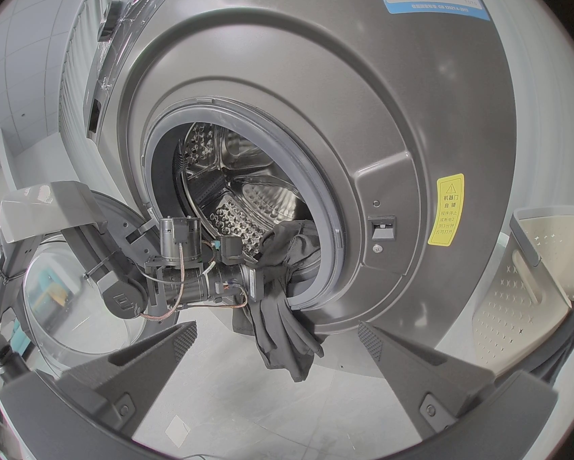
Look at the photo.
depth of the point at (x=222, y=227)
(a) 1.75 meters (b) 0.28 meters (c) 0.52 meters (d) 0.95 meters
Answer:
(c)
Which one's further back, the point at (x=143, y=239) or the point at (x=283, y=148)?
(a) the point at (x=283, y=148) (b) the point at (x=143, y=239)
Answer:
(b)
Does the point at (x=208, y=182) lie beyond 1 meter of the camera?
(a) Yes (b) No
Answer:
(b)
Length of the straight line joining the point at (x=122, y=301) and the point at (x=246, y=94)?
(a) 0.52 meters (b) 0.25 meters
Answer:
(b)
